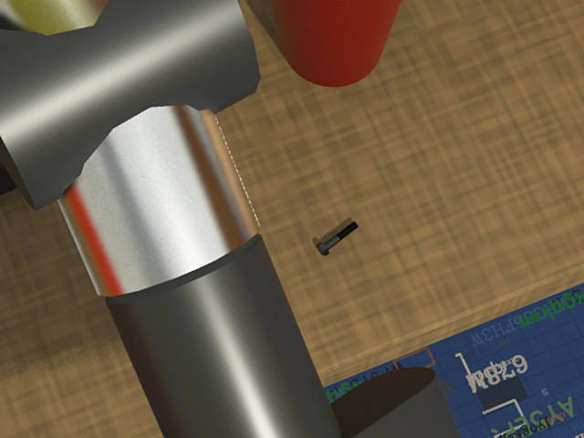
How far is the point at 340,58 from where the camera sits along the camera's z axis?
0.683 m

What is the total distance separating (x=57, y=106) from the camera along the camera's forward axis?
39.1 cm

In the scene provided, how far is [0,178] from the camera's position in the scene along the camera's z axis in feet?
2.212

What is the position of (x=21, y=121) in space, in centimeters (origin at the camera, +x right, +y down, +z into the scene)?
(-7.4, -2.7, 38.8)

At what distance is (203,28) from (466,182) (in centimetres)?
32.1

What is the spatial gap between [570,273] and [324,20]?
172mm

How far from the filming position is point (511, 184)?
0.699 metres

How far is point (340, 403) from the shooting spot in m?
0.485

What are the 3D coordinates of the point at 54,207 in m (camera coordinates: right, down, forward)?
(-0.116, -0.006, 0.692)

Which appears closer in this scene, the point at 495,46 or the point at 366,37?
the point at 366,37

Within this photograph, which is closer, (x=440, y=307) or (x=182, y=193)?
(x=182, y=193)

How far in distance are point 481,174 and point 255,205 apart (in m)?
0.113

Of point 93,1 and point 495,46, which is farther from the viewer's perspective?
point 495,46

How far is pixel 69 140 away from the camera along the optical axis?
39.6cm

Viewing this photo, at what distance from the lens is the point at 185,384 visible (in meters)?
0.420

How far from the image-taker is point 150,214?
407mm

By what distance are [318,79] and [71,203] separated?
0.312 metres
